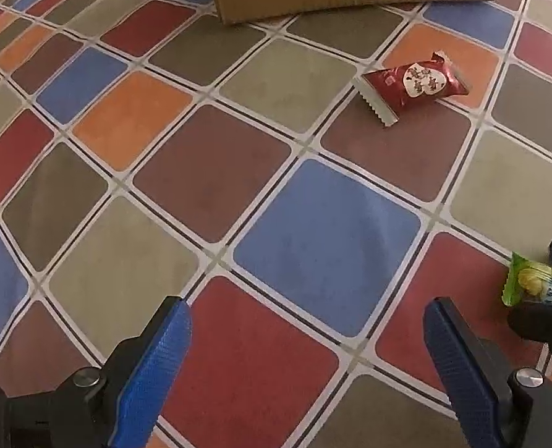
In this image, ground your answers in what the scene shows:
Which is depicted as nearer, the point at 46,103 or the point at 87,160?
the point at 87,160

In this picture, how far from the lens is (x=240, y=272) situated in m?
0.170

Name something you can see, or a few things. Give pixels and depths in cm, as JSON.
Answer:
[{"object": "red snack packet", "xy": [414, 87], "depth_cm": 18.5}]

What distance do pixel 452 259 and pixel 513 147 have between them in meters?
0.082

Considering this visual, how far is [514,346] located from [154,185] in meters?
0.193

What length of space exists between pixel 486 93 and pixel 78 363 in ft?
0.896

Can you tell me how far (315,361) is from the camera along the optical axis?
0.147 metres

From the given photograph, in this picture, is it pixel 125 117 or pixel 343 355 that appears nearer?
pixel 343 355

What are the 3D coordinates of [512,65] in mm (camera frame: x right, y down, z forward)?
(163, -109, 210)

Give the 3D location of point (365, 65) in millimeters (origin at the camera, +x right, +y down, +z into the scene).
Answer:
(56, -100, 220)

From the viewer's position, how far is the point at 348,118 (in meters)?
0.201

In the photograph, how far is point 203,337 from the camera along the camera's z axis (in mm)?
158

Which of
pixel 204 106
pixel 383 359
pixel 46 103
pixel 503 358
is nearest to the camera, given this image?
pixel 503 358

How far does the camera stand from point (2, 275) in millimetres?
185

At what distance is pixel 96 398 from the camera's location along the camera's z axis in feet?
0.233

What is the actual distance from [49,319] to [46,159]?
0.111 m

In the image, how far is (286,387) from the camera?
0.471 ft

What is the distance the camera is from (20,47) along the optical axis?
311mm
